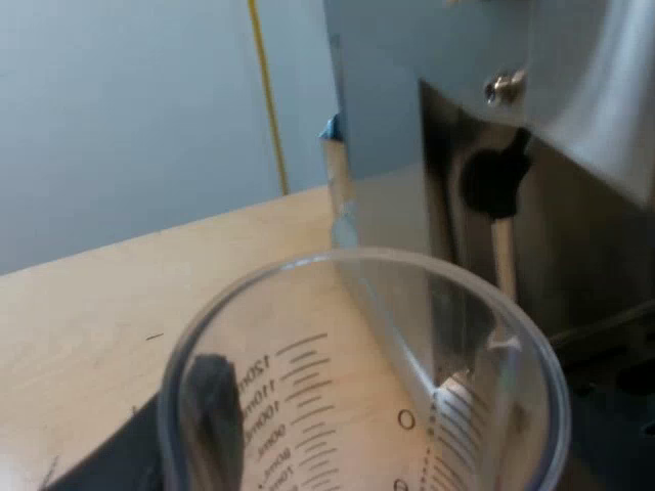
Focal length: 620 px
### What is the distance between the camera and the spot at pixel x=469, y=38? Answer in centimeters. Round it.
20 cm

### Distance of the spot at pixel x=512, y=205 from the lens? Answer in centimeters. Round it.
24 cm

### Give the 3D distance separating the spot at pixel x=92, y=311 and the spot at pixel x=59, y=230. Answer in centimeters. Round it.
60 cm

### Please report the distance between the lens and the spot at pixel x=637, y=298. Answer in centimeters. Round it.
34 cm

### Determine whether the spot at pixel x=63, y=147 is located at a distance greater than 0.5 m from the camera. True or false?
true

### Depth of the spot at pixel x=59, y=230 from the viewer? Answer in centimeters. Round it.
104 cm

